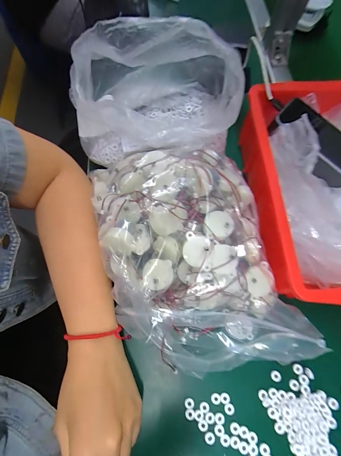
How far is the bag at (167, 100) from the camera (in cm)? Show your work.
Opposite edges: (69, 89), (244, 89)
Real size ≈ 21.7 cm
Size in pixels = 244 - 69 = 175 px
Focal length ≈ 230 px
Depth = focal length × real size / size in pixels = 230 × 21.7 / 175 = 28.5 cm
